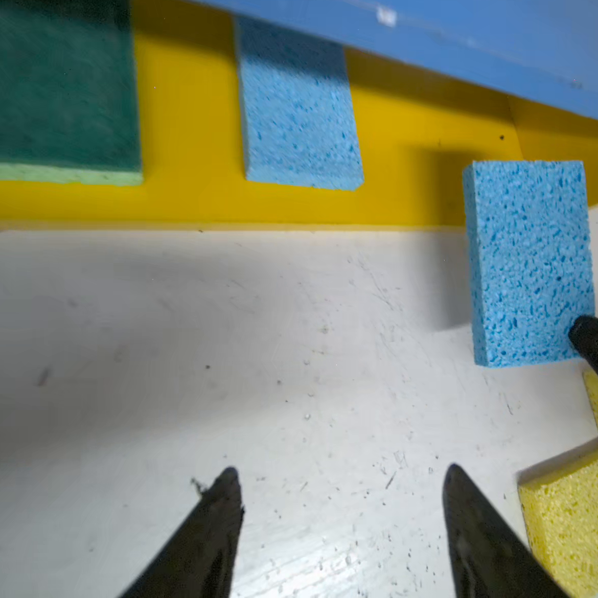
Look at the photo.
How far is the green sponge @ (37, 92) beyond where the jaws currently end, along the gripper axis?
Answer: Ignoring sideways offset, the green sponge @ (37, 92) is ahead of the fingertips along the tool axis by 10.8 cm.
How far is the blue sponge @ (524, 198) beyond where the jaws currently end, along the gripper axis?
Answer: Ignoring sideways offset, the blue sponge @ (524, 198) is ahead of the fingertips along the tool axis by 15.4 cm.
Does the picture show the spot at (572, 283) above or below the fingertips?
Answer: In the picture, the spot at (572, 283) is above the fingertips.
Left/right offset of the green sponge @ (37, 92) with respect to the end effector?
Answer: The lateral shift required before the jaws line up with the green sponge @ (37, 92) is 12.9 cm left.
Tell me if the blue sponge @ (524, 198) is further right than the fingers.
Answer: yes
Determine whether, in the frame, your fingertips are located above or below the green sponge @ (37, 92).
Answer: The fingertips appear below the green sponge @ (37, 92) in the frame.
